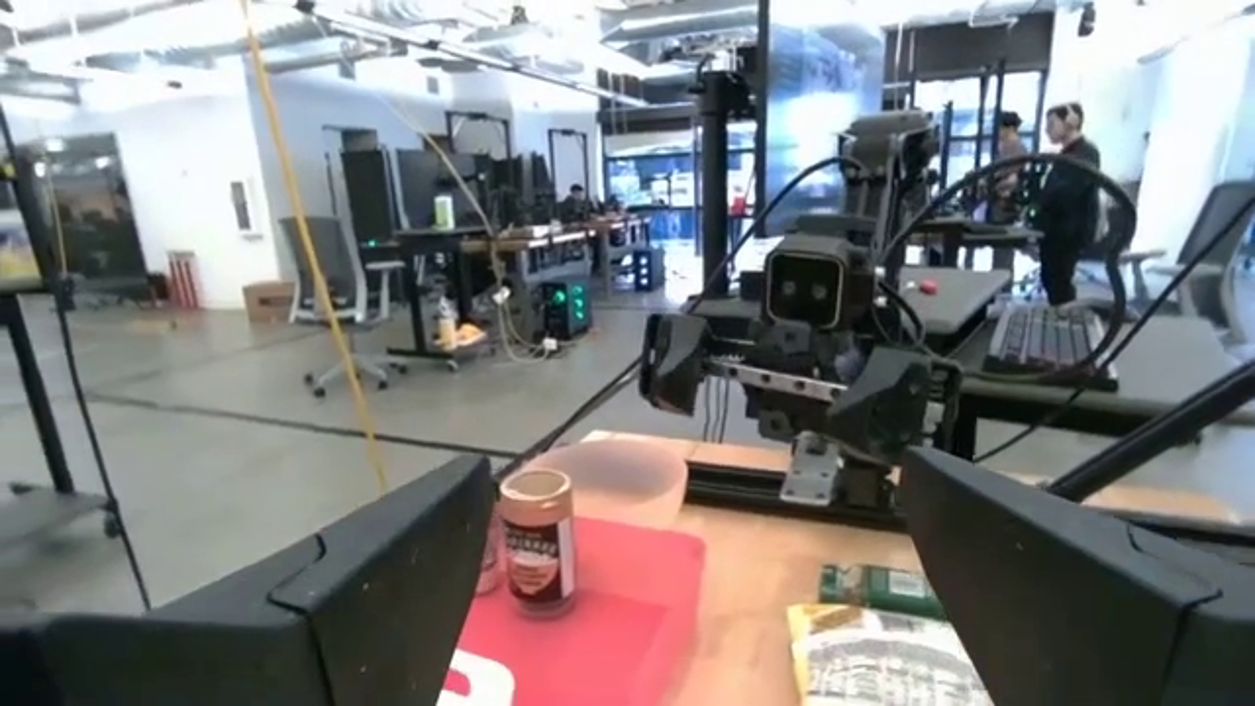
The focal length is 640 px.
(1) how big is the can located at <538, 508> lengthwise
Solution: 11.8 cm
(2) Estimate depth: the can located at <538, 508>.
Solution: 50.2 cm
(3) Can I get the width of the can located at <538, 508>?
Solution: 5.6 cm
